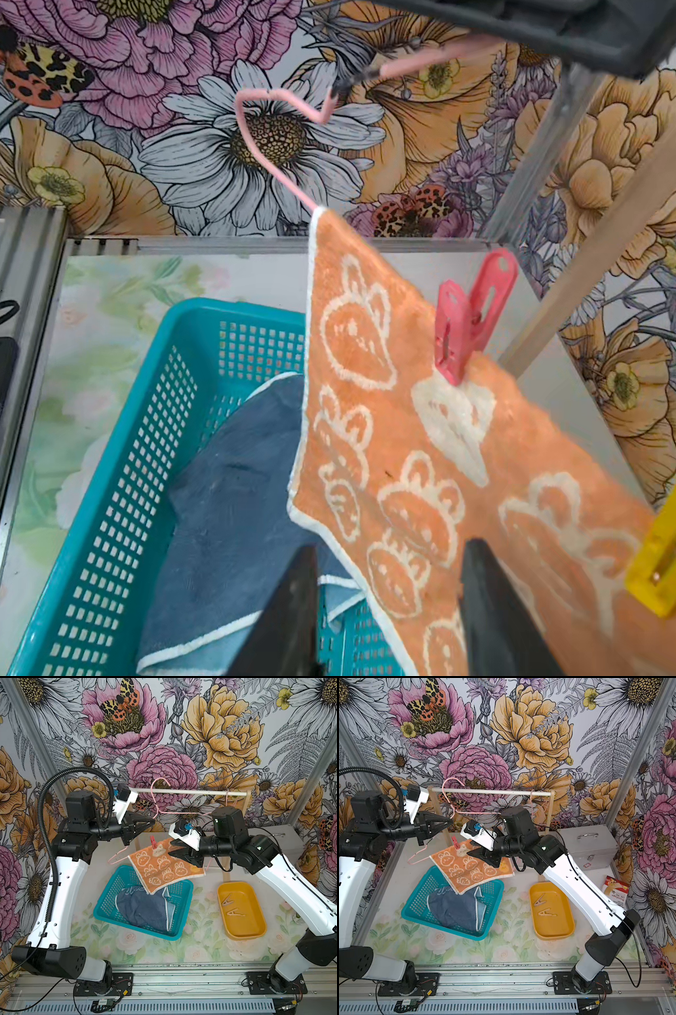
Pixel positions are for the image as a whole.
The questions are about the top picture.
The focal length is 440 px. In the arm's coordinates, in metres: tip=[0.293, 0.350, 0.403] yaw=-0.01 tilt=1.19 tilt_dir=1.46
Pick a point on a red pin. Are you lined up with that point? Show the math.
Red pin: pixel (470, 317)
Going straight down, the gripper lands at: (281, 674)
Gap right in the picture ~ 0.027 m
Gap up in the picture ~ 0.073 m
Picture right, in the arm's axes = (cos(yaw), sin(yaw)) = (cos(-0.01), sin(-0.01)) = (1.000, -0.010)
Picture up, in the arm's axes = (-sin(yaw), cos(yaw)) = (0.010, 1.000)
Move = gap right * picture right + gap up * picture up = 0.027 * (1.000, -0.010) + 0.073 * (0.010, 1.000) = (0.028, 0.073) m
Target = tip + move = (0.293, 0.350) + (0.028, 0.073) = (0.321, 0.423) m
Length of the move = sqrt(0.028**2 + 0.073**2) = 0.078 m
Lined up (within 0.02 m)? 0.078 >= 0.02, so no
